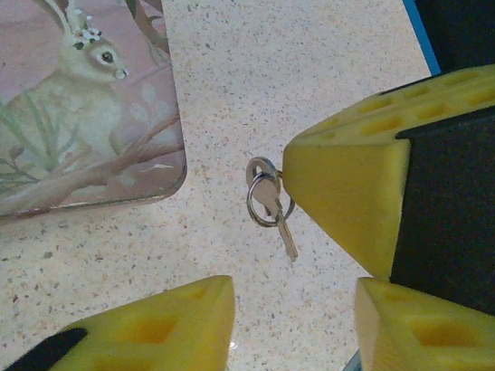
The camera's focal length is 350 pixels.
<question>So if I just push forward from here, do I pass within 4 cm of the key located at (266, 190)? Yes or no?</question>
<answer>Yes</answer>
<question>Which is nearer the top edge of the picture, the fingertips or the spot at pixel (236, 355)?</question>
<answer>The fingertips</answer>
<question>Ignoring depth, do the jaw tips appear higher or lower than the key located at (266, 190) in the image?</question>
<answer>Lower</answer>
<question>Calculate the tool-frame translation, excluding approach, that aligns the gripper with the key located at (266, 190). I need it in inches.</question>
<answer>0.3 in left, 0.8 in up</answer>
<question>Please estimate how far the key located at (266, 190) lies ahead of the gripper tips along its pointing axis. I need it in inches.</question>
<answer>0.7 in</answer>
